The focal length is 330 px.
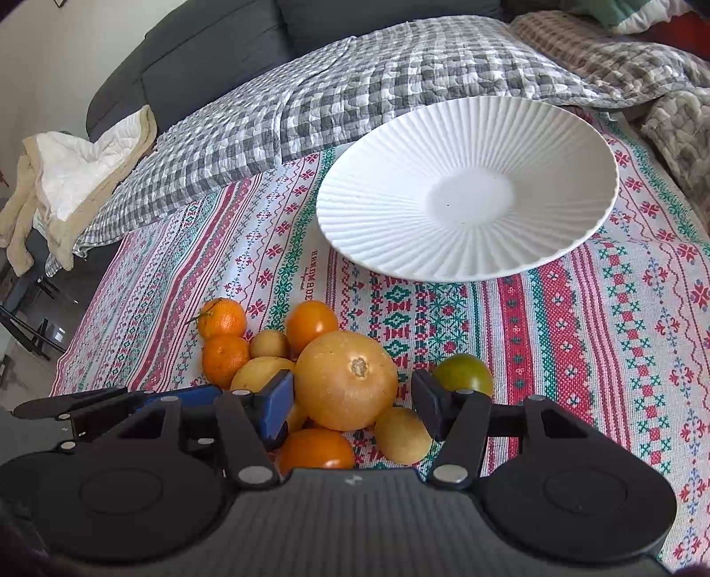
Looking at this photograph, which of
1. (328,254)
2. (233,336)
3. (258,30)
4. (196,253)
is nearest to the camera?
(233,336)

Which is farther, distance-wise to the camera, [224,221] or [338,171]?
[224,221]

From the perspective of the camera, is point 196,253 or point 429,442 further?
point 196,253

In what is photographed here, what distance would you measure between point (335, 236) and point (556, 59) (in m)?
0.434

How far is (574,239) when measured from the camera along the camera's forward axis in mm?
130

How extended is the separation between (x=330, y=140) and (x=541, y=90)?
0.235 m

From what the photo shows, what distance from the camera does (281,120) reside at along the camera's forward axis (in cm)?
36.7

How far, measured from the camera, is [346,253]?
18.3cm

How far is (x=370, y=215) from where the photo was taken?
22.5 cm

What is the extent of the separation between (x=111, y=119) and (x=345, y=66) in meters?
1.215

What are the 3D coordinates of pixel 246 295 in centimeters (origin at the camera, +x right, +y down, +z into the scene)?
(-9.0, -0.5, 27.1)

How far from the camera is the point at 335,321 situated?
198 millimetres

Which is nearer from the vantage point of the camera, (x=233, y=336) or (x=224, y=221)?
(x=233, y=336)

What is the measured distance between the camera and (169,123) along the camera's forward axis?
2.887ft

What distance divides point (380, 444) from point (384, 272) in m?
0.084

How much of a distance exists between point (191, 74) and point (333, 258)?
996 mm

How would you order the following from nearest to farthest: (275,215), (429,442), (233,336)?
(429,442)
(233,336)
(275,215)

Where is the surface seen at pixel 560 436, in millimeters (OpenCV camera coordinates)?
(54, 35, 69)

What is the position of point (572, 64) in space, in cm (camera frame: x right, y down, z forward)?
(28.0, -30.1, 26.5)

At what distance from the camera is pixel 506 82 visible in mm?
244

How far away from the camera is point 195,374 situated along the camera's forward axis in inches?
9.15

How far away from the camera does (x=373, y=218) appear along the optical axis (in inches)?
8.74

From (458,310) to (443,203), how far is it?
0.094 meters
